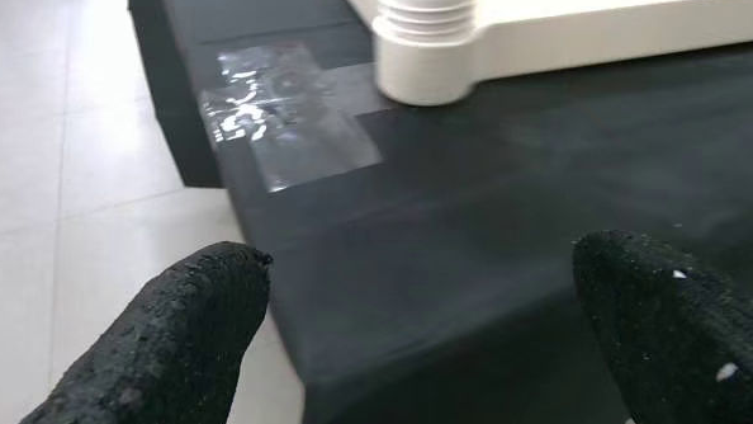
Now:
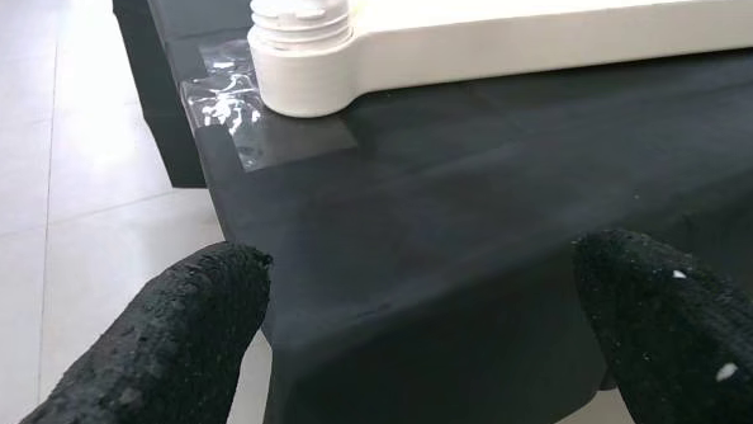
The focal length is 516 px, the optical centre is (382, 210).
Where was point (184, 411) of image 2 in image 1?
on the gripper
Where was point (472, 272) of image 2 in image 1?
[510, 303]
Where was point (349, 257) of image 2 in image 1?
[381, 284]
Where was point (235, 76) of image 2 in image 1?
[256, 86]
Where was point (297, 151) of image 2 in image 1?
[323, 168]
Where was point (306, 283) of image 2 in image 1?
[336, 313]
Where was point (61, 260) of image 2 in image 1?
[71, 256]
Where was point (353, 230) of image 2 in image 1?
[384, 255]
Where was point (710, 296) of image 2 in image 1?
on the gripper
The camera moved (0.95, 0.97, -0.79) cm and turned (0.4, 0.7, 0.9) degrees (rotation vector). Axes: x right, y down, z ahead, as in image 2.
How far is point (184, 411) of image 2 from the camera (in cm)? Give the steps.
In image 1: it moves with the camera, so can't triangulate
Depth ≈ 6.6 cm
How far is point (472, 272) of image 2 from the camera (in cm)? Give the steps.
In image 1: (510, 303)
Lens distortion: small
Corrected for the turn = (510, 303) rotated by (-0.4, -0.7, -0.9) degrees = (505, 304)
Shift in x = 505 - 472 = 33 px
Pixels from centre = 505 - 382 = 123 px
Depth = (focal length × move right - pixels from centre × move ahead) / shift = (516 × 0.95 - 123 × (-0.79)) / 33 = (490.2 - (-97.17)) / 33 = 587.37 / 33 = 17.8 cm
